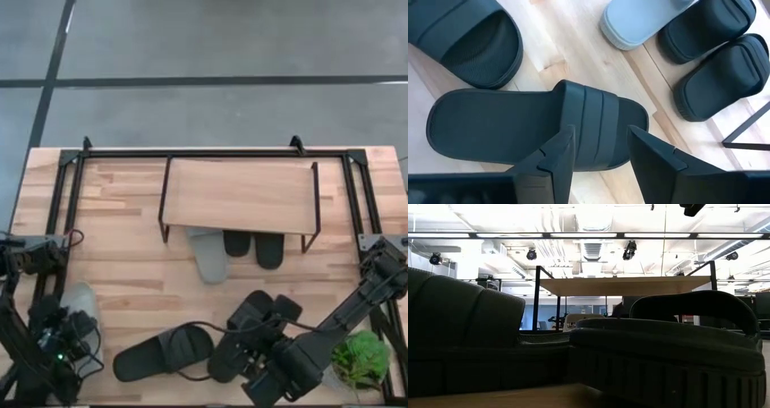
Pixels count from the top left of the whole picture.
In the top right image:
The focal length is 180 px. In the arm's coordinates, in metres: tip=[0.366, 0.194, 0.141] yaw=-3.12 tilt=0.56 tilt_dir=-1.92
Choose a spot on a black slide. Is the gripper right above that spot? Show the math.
Black slide: at (538, 127)
Spot straight below the gripper: (579, 132)
Error right in the picture ≈ -0.045 m
Error up in the picture ≈ 0.006 m
Picture right, in the arm's axes = (cos(yaw), sin(yaw)) = (cos(-3.12), sin(-3.12)) = (-1.000, -0.022)
Picture up, in the arm's axes = (-sin(yaw), cos(yaw)) = (0.022, -1.000)
Move = error right × picture right + error up × picture up = -0.045 × (-1.000, -0.022) + 0.006 × (0.022, -1.000) = (0.045, -0.005) m
New position = tip + move = (0.366, 0.194) + (0.045, -0.005) = (0.411, 0.189) m
Length of the move = √(0.045² + (-0.005)²) = 0.045 m
Lined up (within 0.02 m)? 0.045 ≥ 0.02, so no
